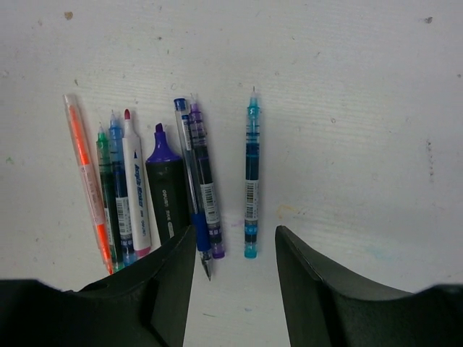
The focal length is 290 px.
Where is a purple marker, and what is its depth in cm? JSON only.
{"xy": [164, 164], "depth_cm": 19.9}
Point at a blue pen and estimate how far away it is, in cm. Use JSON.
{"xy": [251, 218], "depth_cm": 20.6}
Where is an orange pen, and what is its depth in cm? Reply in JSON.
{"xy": [76, 126], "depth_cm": 21.2}
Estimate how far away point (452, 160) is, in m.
0.190
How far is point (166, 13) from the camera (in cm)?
19.7
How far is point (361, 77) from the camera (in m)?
0.189
